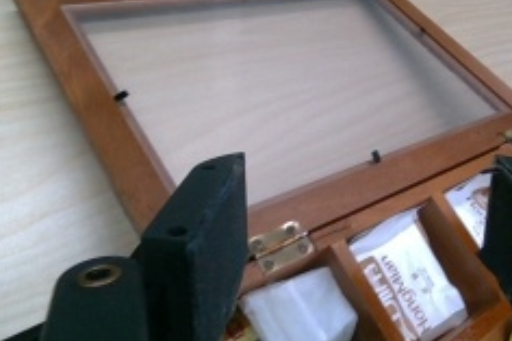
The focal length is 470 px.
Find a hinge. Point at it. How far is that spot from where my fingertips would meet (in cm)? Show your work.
Where the fingertips would meet: at (367, 198), depth ≈ 11.4 cm
Hinge: at (280, 246), depth ≈ 18.4 cm
Forward = object depth - fingertip depth = 18.4 - 11.4 = 7.0 cm
Right of the fingertips ≈ -2.8 cm
Down from the fingertips ≈ 2.3 cm
Distance = sqrt(forward^2 + right^2 + down^2) = sqrt(7.0^2 + (-2.8)^2 + 2.3^2) = 7.9 cm
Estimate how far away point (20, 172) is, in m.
0.208
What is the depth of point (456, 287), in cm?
22.4
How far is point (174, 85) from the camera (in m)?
0.266
